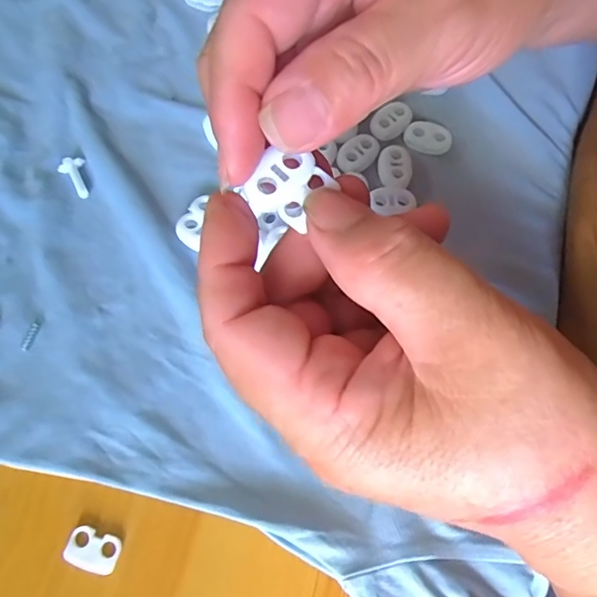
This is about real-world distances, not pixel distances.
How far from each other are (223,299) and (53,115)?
0.565 ft

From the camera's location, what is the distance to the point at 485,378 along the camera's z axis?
0.108m

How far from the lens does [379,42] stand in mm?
126

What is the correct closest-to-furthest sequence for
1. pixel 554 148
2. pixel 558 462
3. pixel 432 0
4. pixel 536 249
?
pixel 558 462, pixel 432 0, pixel 536 249, pixel 554 148

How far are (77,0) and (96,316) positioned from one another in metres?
0.177

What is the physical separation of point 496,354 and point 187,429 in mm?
123

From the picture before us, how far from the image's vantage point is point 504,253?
218 mm

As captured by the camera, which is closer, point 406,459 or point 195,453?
point 406,459

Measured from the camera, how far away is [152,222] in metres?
0.216

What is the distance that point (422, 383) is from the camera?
0.369 feet

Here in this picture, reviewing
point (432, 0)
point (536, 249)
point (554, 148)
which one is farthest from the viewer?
point (554, 148)

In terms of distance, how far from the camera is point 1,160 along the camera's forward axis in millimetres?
227

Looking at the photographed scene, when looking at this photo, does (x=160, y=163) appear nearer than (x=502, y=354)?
No

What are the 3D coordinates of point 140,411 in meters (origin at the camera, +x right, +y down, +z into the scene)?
(-0.060, 0.043, 0.189)

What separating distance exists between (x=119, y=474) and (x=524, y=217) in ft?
0.658

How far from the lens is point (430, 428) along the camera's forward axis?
109mm

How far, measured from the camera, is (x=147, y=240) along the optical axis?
214 mm

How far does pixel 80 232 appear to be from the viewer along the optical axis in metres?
0.218

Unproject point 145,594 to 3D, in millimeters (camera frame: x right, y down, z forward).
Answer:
(-53, 102, 172)

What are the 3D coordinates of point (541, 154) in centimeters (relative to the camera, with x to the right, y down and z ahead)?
(11.6, -6.9, 23.9)

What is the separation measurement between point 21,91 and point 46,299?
0.113 meters

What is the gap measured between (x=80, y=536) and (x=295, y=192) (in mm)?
140
